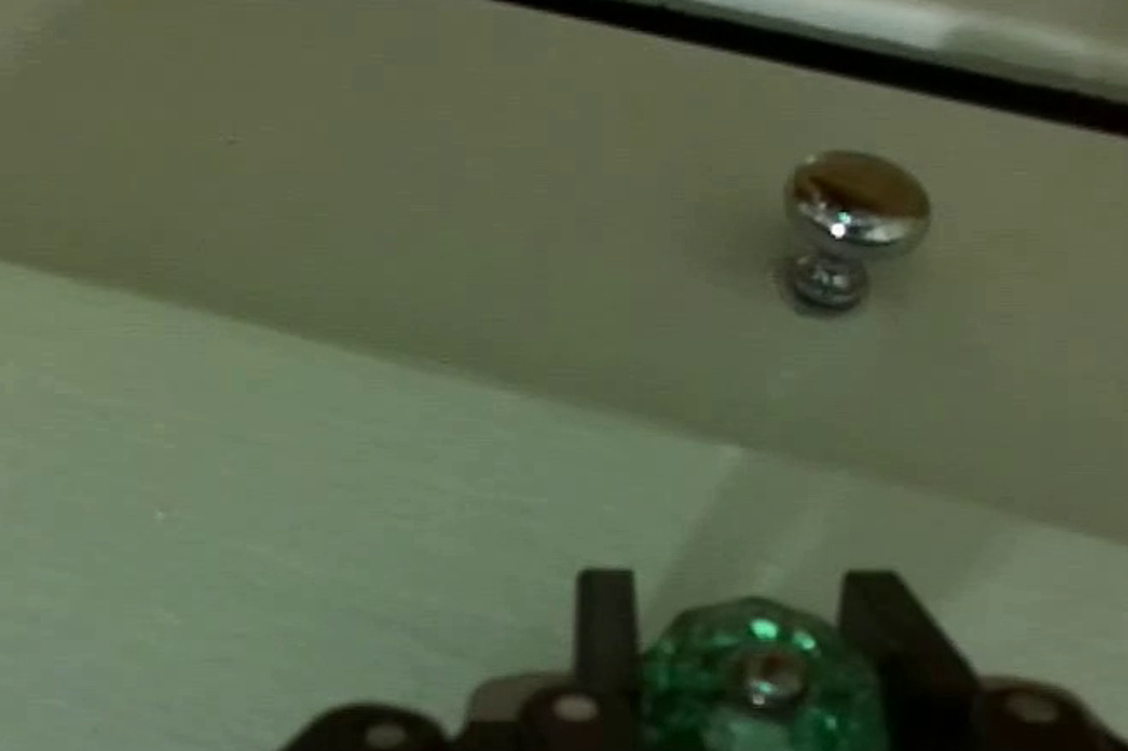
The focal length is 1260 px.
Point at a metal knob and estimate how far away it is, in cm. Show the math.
Location: (854, 197)
Opposite edges: (855, 306), (858, 152)
Size in pixels = sqrt((858 - 855)^2 + (306 - 152)^2) = 154 px
Physical size ≈ 3.2 cm
Distance from the camera = focal length * physical size / size in pixels = 1260 * 3.2 / 154 = 26.2 cm
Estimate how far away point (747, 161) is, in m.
0.303
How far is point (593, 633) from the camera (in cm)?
14.6
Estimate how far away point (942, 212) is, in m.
0.296
